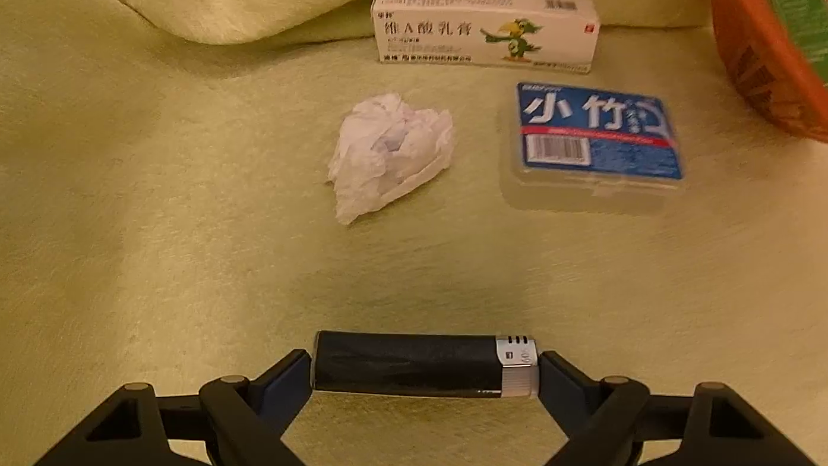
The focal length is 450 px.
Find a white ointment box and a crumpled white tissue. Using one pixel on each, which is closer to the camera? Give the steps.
White ointment box: pixel (487, 29), depth ≈ 21.9 cm
Crumpled white tissue: pixel (389, 153), depth ≈ 19.2 cm
Comparison: 19.2 < 21.9
Closer: crumpled white tissue
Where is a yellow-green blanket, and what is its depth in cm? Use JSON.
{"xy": [140, 230], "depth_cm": 19.0}
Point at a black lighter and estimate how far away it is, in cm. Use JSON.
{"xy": [419, 365], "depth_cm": 14.2}
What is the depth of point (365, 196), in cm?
18.6
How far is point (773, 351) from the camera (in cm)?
15.7
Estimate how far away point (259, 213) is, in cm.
19.0
